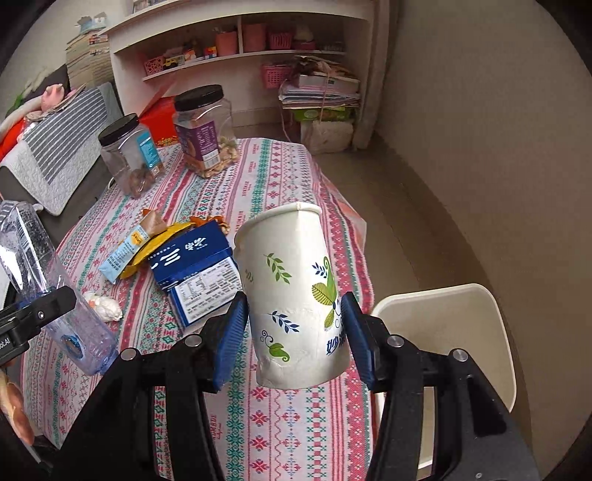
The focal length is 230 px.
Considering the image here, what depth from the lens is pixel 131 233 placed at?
0.245 metres

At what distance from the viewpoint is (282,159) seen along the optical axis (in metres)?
0.443

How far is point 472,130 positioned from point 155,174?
2.609 feet

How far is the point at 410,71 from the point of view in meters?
0.589

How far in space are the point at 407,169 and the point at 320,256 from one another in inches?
33.13

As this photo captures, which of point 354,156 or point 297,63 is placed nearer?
point 297,63

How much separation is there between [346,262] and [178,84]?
121.8 cm

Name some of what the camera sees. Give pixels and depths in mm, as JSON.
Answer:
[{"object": "crumpled white tissue", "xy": [106, 307], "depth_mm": 211}, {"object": "yellow wrapper", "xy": [163, 240], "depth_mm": 264}, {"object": "paper cup", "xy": [292, 292], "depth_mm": 92}, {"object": "pale blue snack wrapper", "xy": [128, 251], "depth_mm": 240}, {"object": "blue carton", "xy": [198, 269], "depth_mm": 254}]

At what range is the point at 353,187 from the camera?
0.800 m

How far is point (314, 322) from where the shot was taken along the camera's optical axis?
0.091 metres

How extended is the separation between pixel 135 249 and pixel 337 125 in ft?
2.797

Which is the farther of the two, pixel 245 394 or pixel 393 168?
pixel 393 168

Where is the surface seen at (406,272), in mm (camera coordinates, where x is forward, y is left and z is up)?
(576, -305, -87)

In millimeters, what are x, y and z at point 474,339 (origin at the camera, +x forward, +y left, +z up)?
(261, -290, -159)

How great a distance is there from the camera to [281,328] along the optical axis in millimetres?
90

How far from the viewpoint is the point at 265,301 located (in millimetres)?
94

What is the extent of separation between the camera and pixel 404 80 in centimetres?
63.8

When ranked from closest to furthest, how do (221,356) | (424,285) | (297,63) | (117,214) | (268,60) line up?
(221,356), (117,214), (424,285), (297,63), (268,60)
